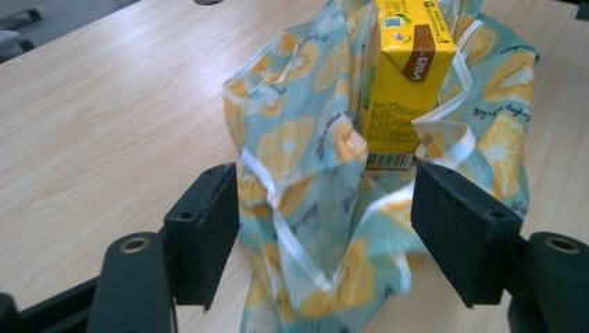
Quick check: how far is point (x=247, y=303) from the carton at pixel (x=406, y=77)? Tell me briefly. Around 0.166 meters, point to point.
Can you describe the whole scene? A light wood-look table holds a crumpled blue fabric item printed with yellow citrus fruit, with a yellow carton standing on it. The black fingers of a gripper reach in from the bottom left and right. Part of what looks like a chair base is visible on the floor at the top left.
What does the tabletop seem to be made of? The tabletop seems to be made of light wood or a wood-look laminate.
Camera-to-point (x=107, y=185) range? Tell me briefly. Roughly 0.249 meters.
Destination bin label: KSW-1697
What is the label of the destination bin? The destination bin is labelled KSW-1697.
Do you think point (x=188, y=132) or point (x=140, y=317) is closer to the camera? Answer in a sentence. Point (x=140, y=317) is the nearer one.
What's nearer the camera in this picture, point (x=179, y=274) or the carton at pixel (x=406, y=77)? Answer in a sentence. The nearer one is point (x=179, y=274).
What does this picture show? A yellow drink carton sits on a crumpled blue fabric item with a lemon print, on a light tabletop in front of a black gripper.
